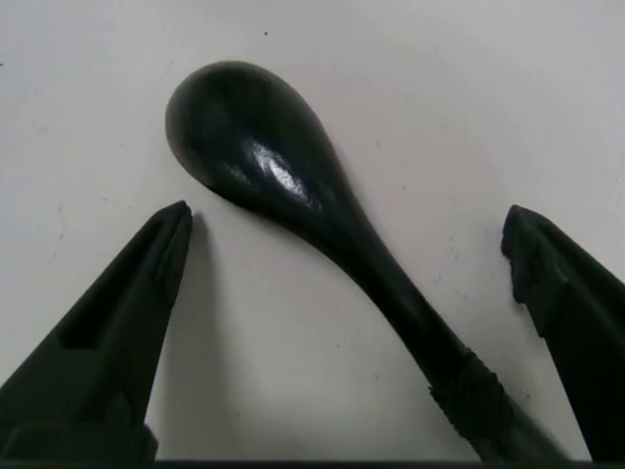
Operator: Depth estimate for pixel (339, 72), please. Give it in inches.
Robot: Maybe 4.9 inches.
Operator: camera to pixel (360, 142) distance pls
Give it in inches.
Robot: Pixel (360, 142) sits about 4.8 inches away.
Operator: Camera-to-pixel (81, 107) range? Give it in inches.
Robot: Maybe 5.0 inches.
